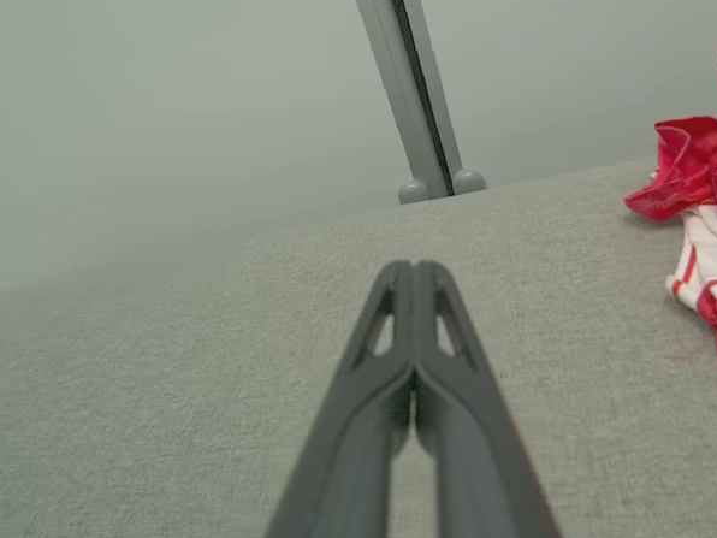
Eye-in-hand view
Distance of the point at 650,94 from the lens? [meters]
0.625 m
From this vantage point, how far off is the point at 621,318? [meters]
0.269 m
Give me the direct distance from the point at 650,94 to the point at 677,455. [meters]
0.538 m
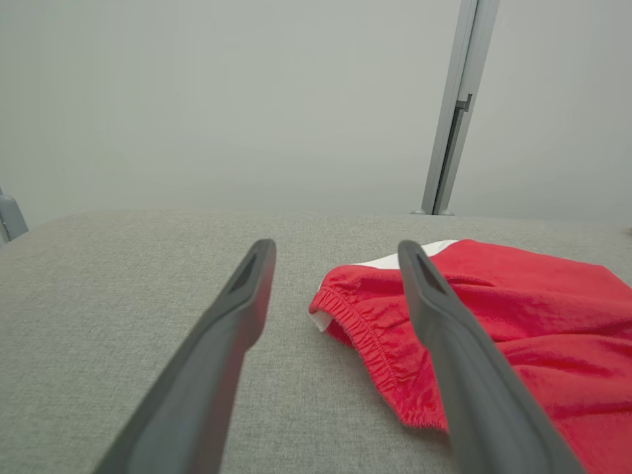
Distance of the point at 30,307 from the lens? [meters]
0.283 m
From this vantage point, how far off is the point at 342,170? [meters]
0.717 m
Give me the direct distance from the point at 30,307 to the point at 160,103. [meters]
0.516 m
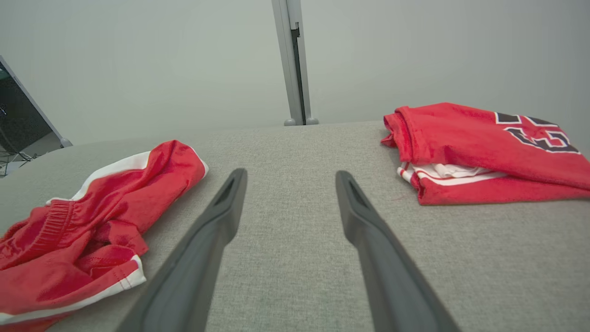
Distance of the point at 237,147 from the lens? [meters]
0.372 m
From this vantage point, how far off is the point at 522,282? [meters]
0.156 m
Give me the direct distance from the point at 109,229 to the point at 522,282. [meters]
0.350 m
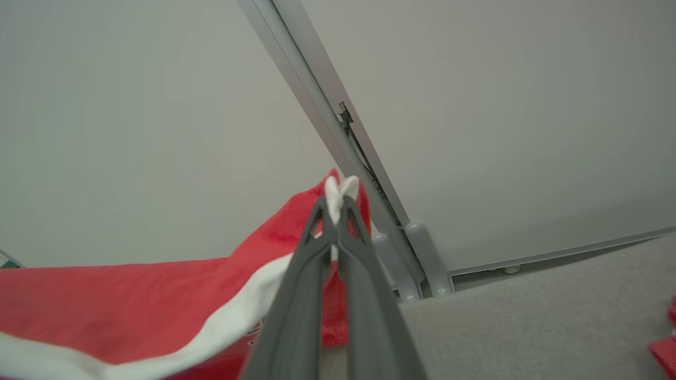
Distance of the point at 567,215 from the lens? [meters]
0.471 m
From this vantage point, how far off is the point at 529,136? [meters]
0.395 m
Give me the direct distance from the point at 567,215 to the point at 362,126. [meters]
0.407 m
